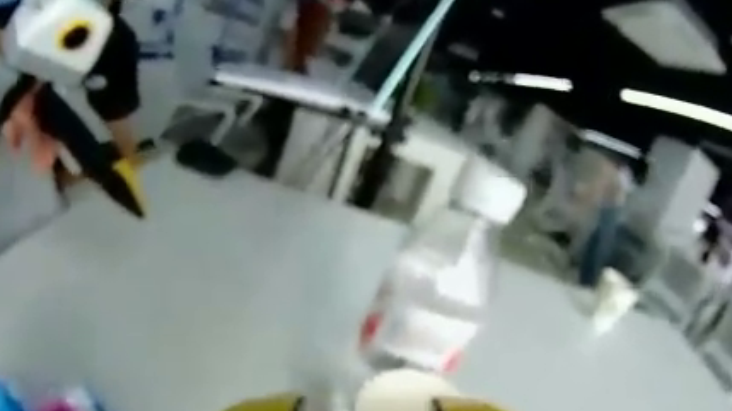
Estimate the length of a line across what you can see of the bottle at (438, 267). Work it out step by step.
Physical size ≈ 4.9 cm
Opposite edges: (401, 249), (488, 293)
Apparent size = √((488 - 401)² + (293 - 249)²) = 97 px
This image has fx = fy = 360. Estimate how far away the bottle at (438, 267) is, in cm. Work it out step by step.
Depth = focal length × physical size / apparent size = 360 × 4.9 / 97 = 18.2 cm
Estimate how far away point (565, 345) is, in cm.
41.3
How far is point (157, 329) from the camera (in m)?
0.222
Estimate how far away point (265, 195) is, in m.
0.493
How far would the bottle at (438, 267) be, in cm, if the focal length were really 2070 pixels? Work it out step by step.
Depth = focal length × physical size / apparent size = 2070 × 4.9 / 97 = 104.6 cm
